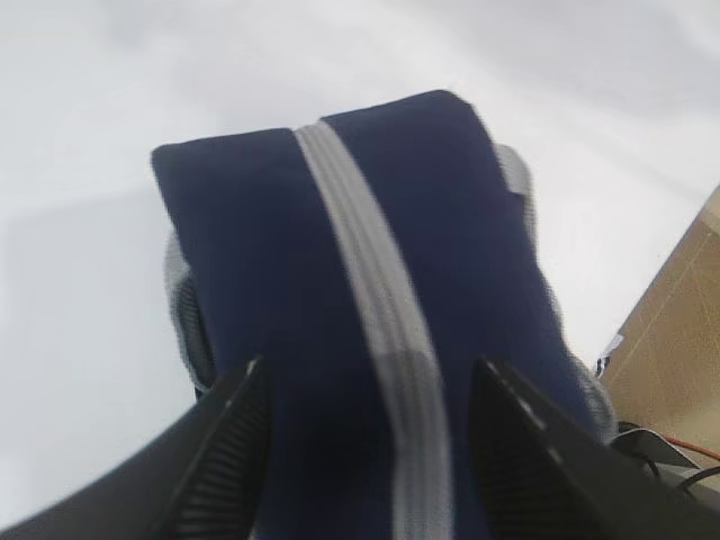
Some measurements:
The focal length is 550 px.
<question>Looking at this photo, is pixel <228, 390> or pixel <681, 434> farther from where the picture was taken?</question>
<answer>pixel <681, 434></answer>
<question>For pixel <628, 115> and pixel <96, 447>, how much farther from the camera is the first?</question>
<answer>9.6 centimeters</answer>
<question>Could you check which is nearer to the camera, pixel <115, 174> or pixel <617, 511>?</question>
<answer>pixel <617, 511></answer>
<question>How far does pixel <557, 194> lie from the point of view of this shot?</question>
<answer>41.5 centimeters</answer>
<question>How far apart are pixel <96, 447> and pixel <617, 511> in real space, point to point?</question>
<answer>35.3 centimeters</answer>
